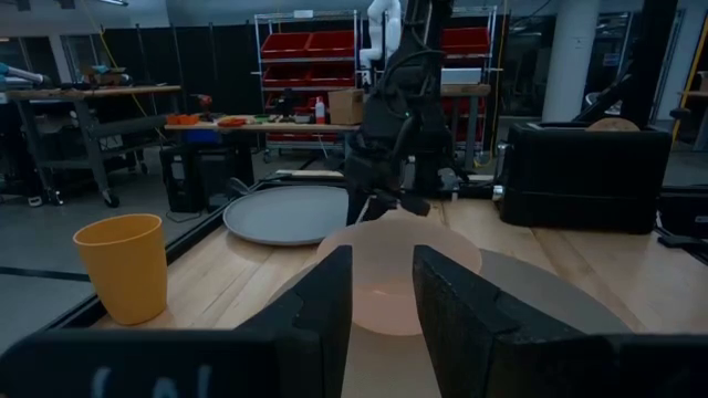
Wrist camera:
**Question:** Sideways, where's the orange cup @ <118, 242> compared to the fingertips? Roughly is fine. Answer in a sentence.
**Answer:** To line the gripper up with the orange cup @ <118, 242>, it needs to move 24 centimeters to the left.

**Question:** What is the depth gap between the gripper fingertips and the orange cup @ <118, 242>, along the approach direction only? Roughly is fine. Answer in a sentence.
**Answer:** To be level with the orange cup @ <118, 242>, the gripper must still advance 21 centimeters.

